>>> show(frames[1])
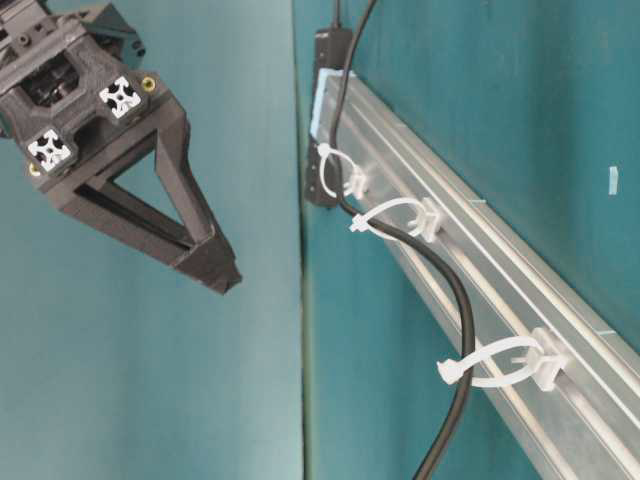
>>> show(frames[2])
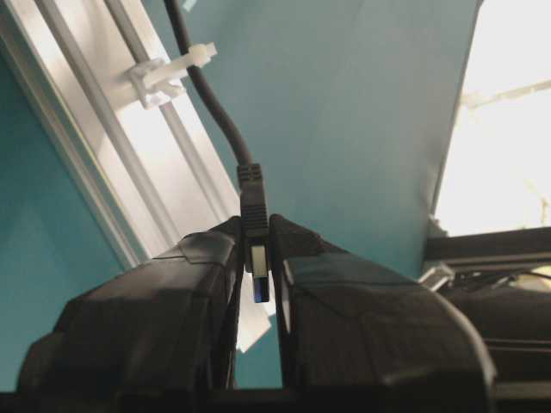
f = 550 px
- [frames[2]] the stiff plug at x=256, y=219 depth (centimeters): 15.5
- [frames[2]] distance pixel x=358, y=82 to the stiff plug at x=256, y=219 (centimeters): 25.9
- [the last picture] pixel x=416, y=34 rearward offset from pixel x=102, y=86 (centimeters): 21.1
